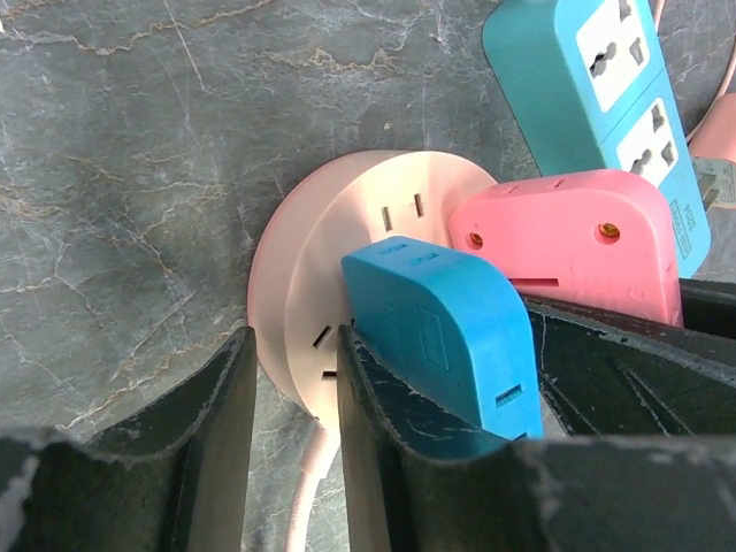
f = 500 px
If a laser pointer held at the pink plastic plug at pixel <570, 230> put its dot on the blue plastic plug at pixel <439, 309>, in which direction across the image was it shining, left or right? Answer: Left.
Counting objects from the left edge of the photo, would the blue plastic plug at pixel <439, 309> be counted before the pink plastic plug at pixel <570, 230>? Answer: Yes.
